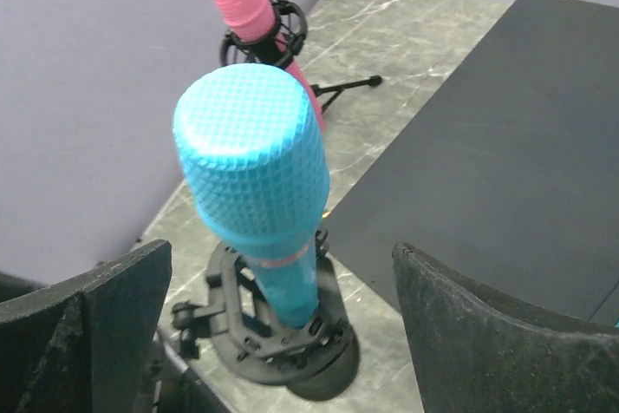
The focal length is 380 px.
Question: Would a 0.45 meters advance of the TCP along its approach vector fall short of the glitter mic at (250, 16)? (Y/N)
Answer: N

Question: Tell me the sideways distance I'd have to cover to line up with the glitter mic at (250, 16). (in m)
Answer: About 0.034 meters to the left, I think.

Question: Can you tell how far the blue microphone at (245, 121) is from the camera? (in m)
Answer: Approximately 0.093 meters.

